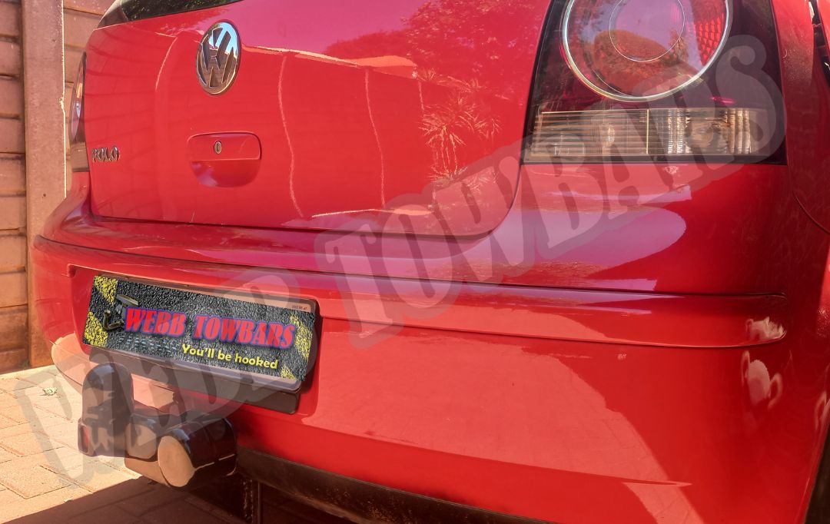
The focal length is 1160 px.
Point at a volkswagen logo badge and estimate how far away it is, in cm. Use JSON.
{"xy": [217, 58], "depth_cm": 177.9}
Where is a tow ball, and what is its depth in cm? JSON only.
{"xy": [153, 434], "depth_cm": 170.4}
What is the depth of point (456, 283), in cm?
150.2
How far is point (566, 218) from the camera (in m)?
1.467
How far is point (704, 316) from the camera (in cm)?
139.4
